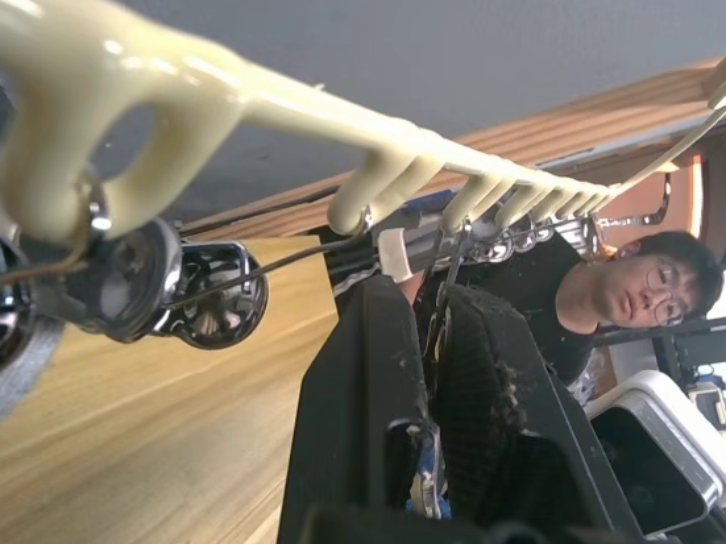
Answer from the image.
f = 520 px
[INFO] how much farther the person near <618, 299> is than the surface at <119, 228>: 84.6 centimetres
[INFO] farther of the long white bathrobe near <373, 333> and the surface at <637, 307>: Not visible
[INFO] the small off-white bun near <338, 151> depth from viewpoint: Not in the image
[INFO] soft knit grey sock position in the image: Not in frame
